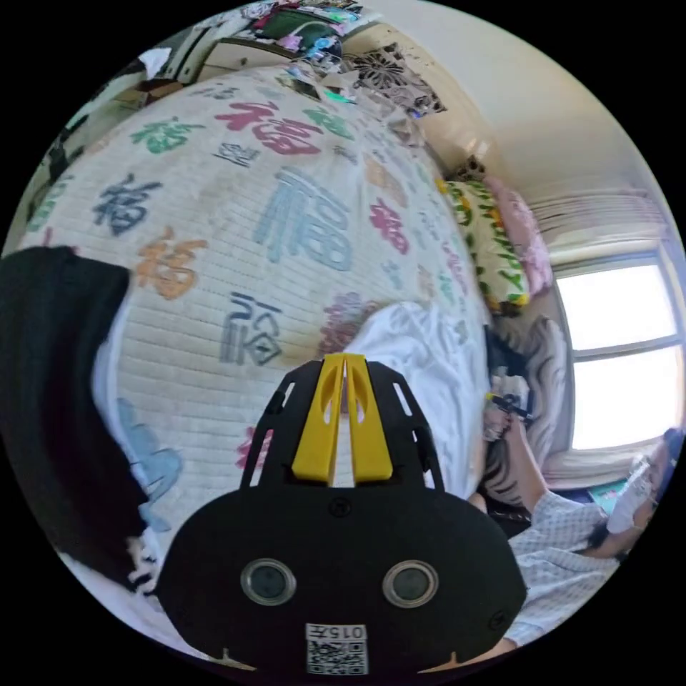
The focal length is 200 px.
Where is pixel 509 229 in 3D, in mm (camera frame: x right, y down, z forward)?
(988, -731, 835)

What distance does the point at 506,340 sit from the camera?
96.5 centimetres

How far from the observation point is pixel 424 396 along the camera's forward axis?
356 millimetres

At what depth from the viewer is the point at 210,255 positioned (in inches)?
5.91

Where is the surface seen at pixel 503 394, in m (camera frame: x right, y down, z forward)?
(0.680, 0.189, 0.701)

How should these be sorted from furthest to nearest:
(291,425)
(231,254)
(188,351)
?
(231,254), (188,351), (291,425)

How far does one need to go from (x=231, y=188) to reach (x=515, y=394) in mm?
1046

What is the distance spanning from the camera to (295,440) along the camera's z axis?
0.229 ft

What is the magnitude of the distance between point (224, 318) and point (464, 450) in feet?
2.208

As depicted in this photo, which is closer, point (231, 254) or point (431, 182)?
point (231, 254)

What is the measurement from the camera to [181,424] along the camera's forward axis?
0.415 feet

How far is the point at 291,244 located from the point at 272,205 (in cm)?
5.8

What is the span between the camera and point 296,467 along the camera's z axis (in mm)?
61

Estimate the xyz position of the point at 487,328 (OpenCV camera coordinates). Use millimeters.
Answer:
(666, -105, 808)

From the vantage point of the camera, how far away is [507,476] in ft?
1.932

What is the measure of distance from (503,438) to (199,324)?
3.650ft

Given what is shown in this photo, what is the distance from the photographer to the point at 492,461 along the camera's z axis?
688mm

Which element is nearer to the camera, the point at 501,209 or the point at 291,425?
the point at 291,425

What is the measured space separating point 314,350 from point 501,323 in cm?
128.8

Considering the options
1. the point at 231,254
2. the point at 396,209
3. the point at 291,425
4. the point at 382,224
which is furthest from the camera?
the point at 396,209

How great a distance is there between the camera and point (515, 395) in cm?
65.2

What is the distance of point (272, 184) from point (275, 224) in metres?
0.070

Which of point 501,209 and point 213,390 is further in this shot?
point 501,209
